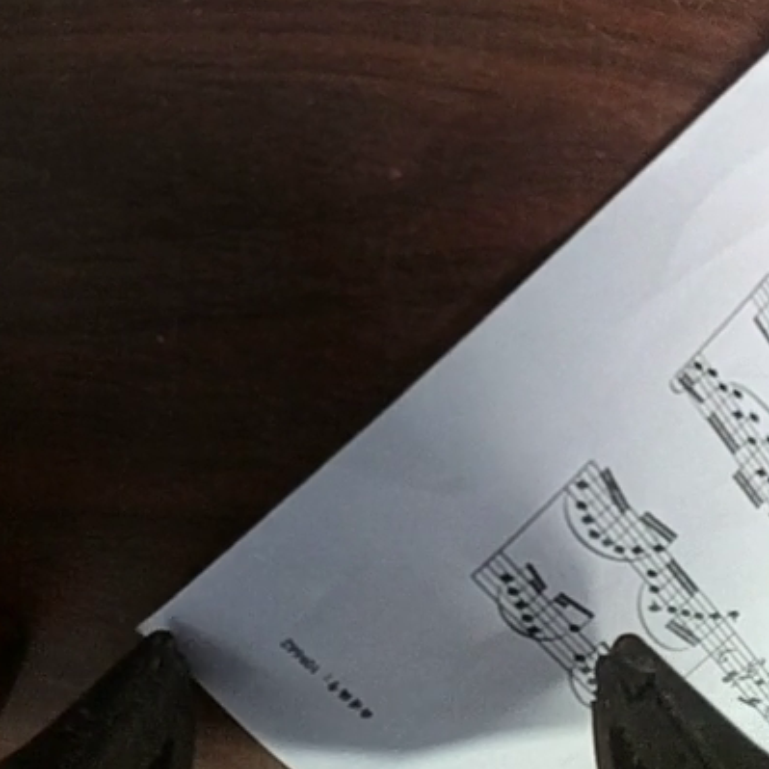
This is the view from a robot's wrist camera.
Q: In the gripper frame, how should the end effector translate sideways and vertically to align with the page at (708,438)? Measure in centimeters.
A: It's 5.2cm right and 3.0cm up in the gripper's frame.
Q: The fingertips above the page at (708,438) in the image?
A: No.
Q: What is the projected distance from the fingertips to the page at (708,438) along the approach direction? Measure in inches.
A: 0.8in or so.
